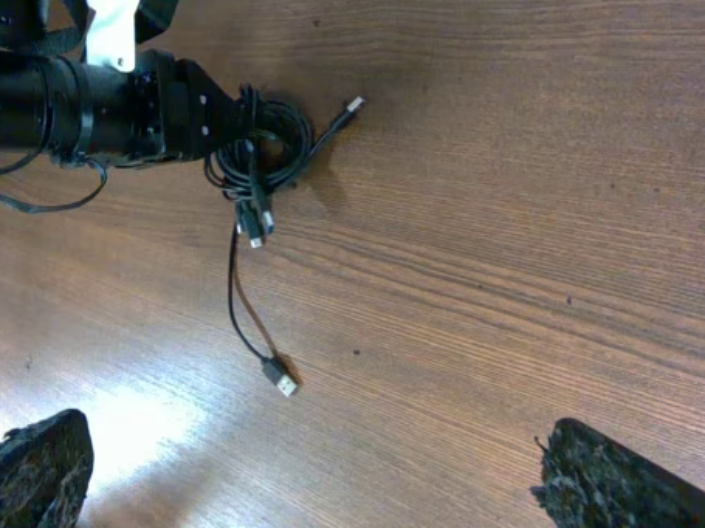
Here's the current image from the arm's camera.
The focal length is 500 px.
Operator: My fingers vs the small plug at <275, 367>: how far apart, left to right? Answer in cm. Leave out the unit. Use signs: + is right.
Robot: -3.9
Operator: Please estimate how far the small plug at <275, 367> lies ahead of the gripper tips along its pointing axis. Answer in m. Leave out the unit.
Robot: 0.244
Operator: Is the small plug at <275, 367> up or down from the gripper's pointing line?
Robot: down
